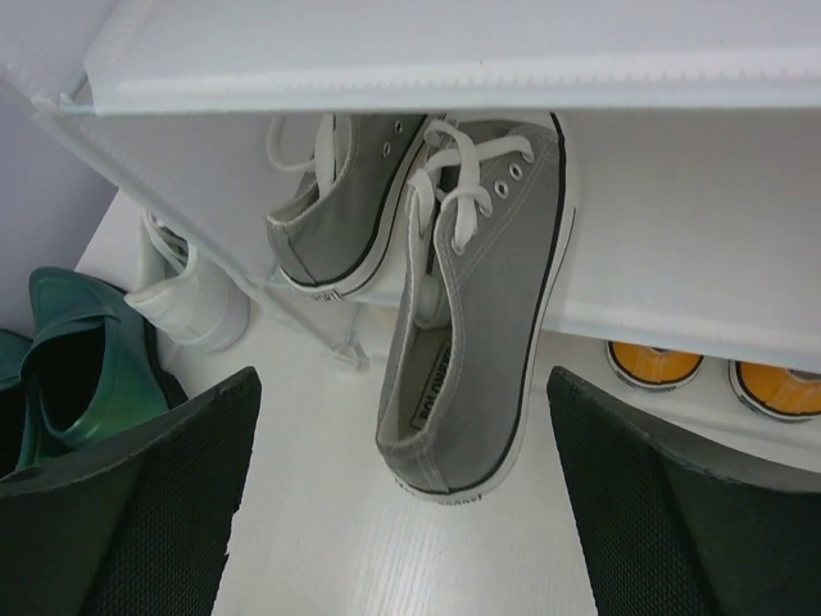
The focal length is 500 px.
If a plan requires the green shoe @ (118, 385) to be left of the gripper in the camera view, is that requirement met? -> yes
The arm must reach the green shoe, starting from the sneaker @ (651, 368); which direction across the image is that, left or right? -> left
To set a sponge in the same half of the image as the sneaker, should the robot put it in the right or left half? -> right
